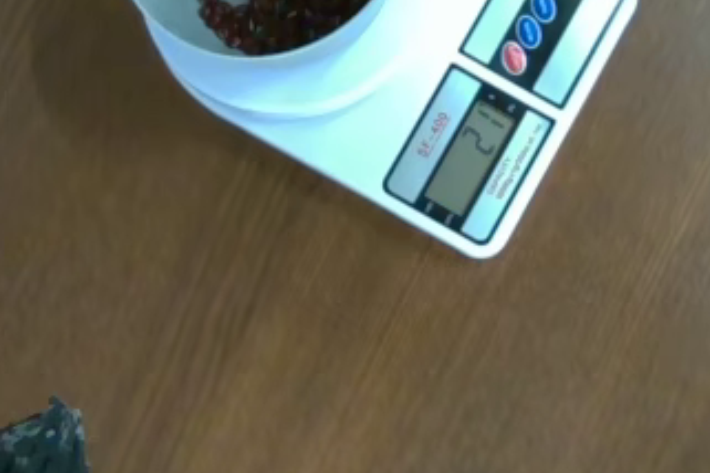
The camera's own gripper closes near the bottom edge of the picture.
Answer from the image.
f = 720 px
If the hand keeps moving straight where it points, how far until the fingertips are level with the scale located at [425, 116], in cm? Roughly is fine. Number only.
=> 25
Determine whether the gripper is lined up with the scale located at [425, 116] to a tolerance of 2cm. Return a boolean.
=> false
